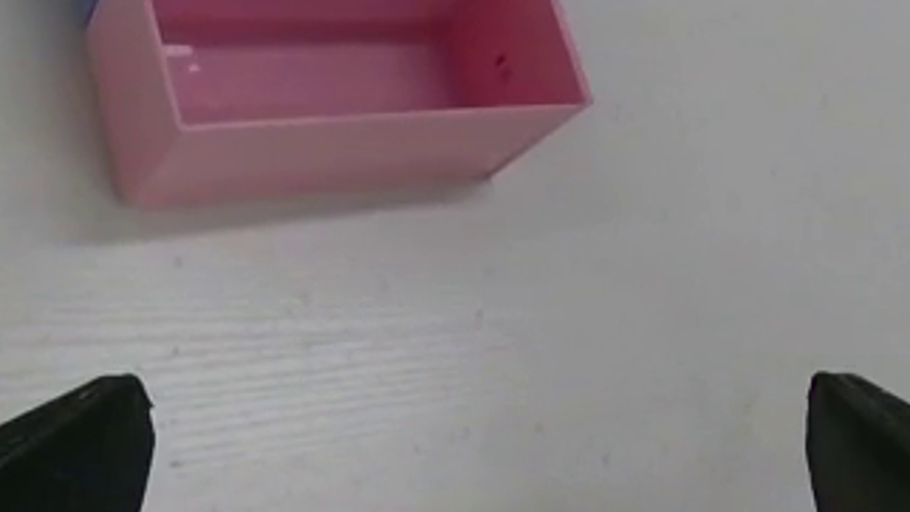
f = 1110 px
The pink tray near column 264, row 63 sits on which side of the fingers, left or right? Left.
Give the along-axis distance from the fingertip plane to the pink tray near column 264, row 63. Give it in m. 0.27 meters.
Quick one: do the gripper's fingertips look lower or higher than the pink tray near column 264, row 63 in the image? Lower.
